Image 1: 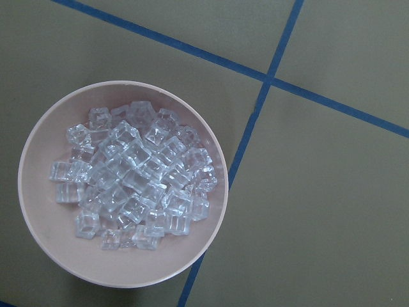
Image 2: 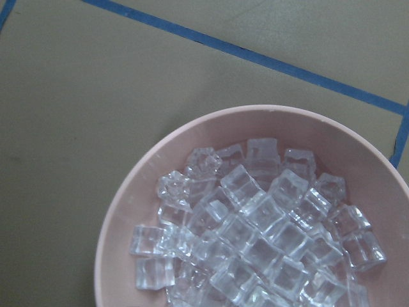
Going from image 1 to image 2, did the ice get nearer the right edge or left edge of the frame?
Right edge.

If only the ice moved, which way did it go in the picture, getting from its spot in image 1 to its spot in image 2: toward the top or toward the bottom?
Toward the bottom.

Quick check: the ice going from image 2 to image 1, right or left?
Left.

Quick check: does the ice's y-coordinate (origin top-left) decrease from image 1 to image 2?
No.

